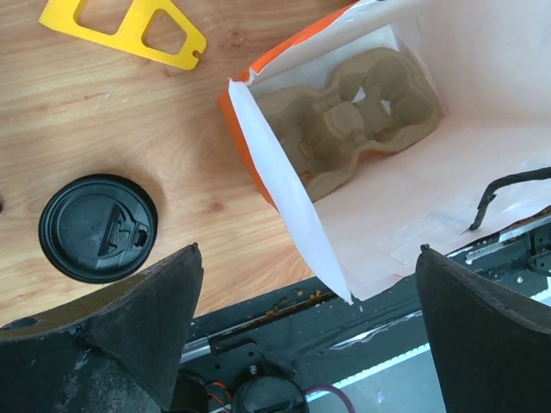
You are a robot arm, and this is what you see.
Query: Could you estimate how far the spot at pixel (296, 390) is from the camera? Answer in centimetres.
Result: 43.1 centimetres
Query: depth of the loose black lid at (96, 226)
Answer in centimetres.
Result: 34.7 centimetres
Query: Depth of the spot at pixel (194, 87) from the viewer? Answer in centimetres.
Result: 38.2 centimetres
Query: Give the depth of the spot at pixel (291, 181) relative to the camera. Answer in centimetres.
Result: 13.9 centimetres
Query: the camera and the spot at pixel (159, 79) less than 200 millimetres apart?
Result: no
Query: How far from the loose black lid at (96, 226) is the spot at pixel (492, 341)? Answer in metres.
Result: 0.337 metres
